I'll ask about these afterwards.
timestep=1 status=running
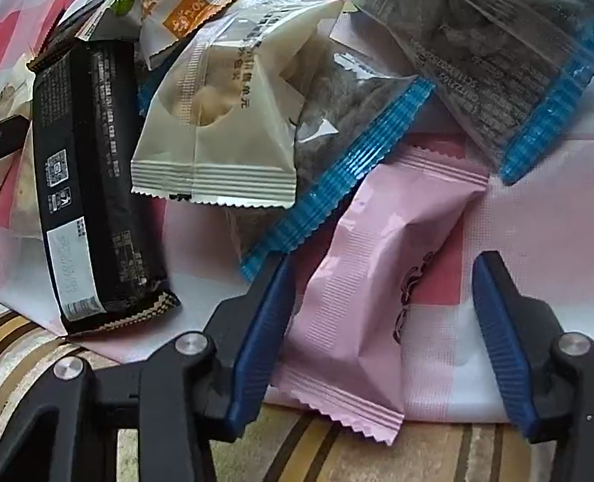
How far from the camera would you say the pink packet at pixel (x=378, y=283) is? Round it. 11 centimeters.
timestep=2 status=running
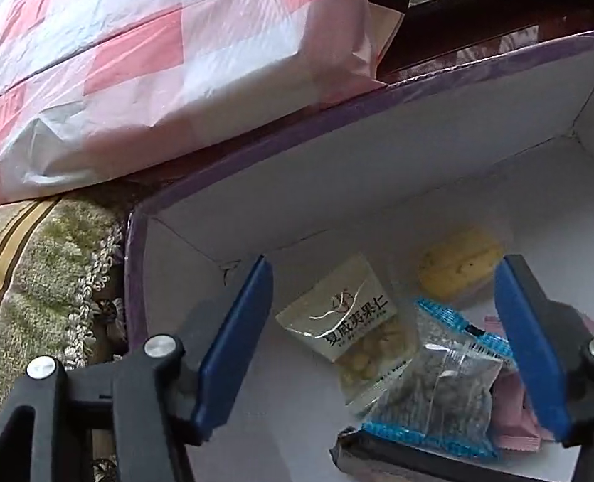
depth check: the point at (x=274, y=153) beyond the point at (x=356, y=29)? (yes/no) Yes.
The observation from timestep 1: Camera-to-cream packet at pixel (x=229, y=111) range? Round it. 12 centimeters.
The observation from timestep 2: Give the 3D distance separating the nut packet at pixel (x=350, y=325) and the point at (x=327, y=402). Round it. 5 centimeters.
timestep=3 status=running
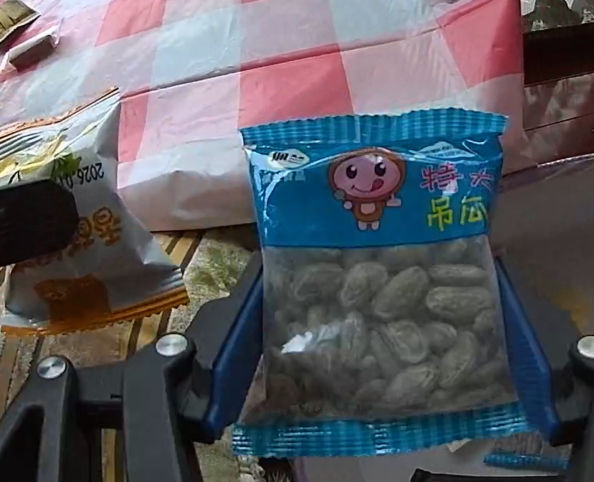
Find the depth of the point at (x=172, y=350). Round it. 9 centimeters.
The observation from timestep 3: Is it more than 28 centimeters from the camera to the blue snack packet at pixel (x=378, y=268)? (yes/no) No.
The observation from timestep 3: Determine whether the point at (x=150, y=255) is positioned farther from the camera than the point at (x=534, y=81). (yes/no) No.
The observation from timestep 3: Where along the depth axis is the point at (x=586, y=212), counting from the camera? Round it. 26 centimeters.
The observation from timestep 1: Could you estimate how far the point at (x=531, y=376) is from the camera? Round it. 7 centimeters.
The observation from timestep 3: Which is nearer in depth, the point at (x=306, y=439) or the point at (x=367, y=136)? The point at (x=306, y=439).
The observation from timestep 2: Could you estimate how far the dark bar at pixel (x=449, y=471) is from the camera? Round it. 20 centimeters.
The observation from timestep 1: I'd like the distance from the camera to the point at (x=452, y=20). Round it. 11 centimeters.
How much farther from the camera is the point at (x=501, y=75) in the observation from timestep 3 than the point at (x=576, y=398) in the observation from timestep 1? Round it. 12 centimeters.
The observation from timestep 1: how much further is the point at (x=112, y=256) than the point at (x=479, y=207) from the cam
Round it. 3 centimeters.
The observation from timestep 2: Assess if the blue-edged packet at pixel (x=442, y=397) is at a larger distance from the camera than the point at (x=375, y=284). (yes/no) No.
